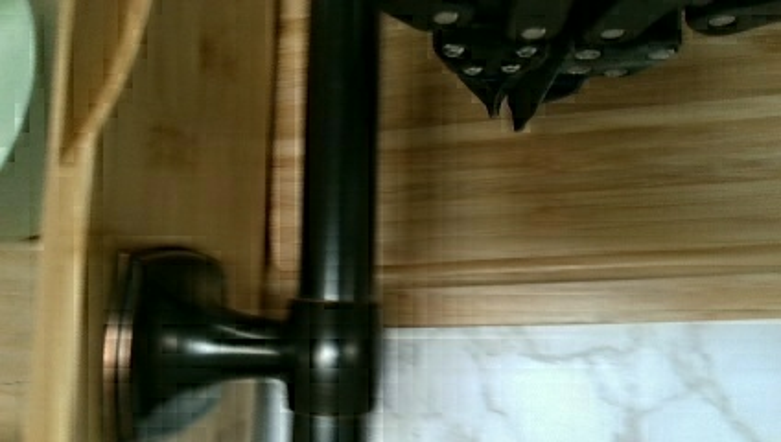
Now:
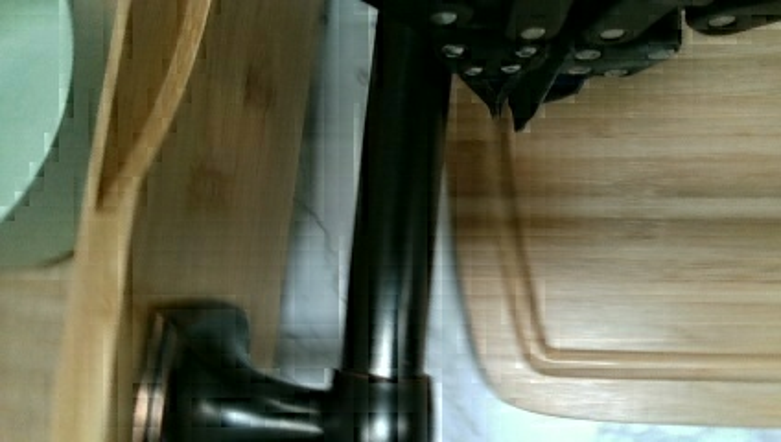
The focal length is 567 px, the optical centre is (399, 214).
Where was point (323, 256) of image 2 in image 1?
hidden
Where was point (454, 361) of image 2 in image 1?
hidden
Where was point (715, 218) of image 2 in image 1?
[418, 148]
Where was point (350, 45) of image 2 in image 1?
hidden
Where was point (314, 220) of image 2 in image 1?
hidden
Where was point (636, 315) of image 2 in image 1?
hidden
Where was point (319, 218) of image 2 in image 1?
hidden
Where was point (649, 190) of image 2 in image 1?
hidden
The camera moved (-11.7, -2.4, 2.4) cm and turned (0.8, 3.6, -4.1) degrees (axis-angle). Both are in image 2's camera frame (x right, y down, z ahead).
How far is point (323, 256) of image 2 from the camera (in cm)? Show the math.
Same point in image 1: hidden, so can't triangulate
Estimated depth ≈ 23.5 cm
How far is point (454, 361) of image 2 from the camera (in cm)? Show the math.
Same point in image 1: hidden, so can't triangulate
Estimated depth ≈ 22.1 cm
